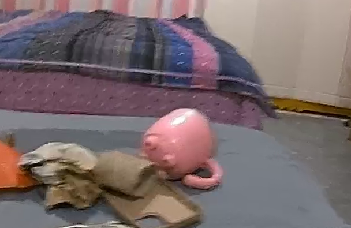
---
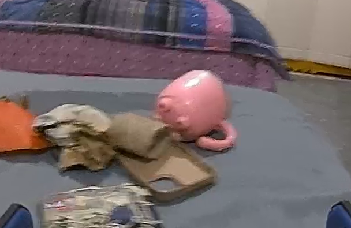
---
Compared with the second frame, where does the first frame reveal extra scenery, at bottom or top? top
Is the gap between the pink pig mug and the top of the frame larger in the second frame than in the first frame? no
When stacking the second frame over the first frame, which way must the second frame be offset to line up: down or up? down
